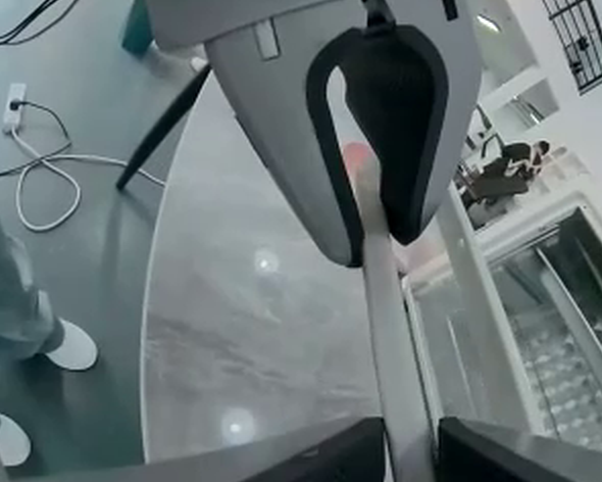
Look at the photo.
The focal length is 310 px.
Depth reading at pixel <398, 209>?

0.132 m

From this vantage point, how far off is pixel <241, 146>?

0.347 m

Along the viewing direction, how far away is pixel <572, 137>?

3.441 m

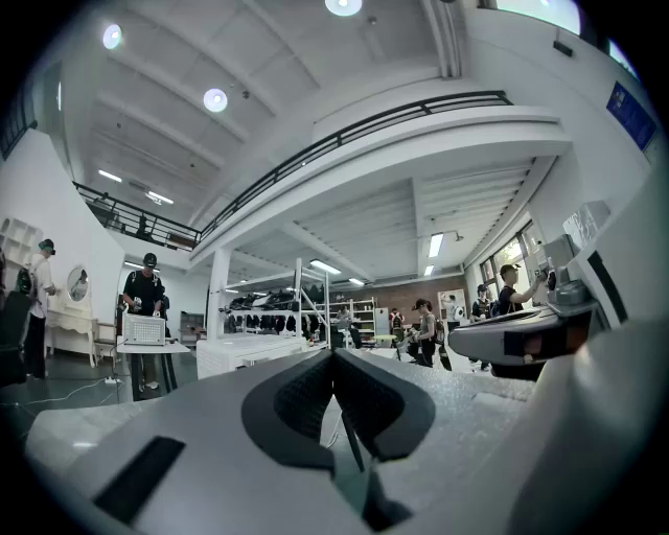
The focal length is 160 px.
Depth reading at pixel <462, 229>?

2.631 m

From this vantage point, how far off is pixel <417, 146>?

1.112 m

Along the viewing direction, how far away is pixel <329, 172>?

1.546 m

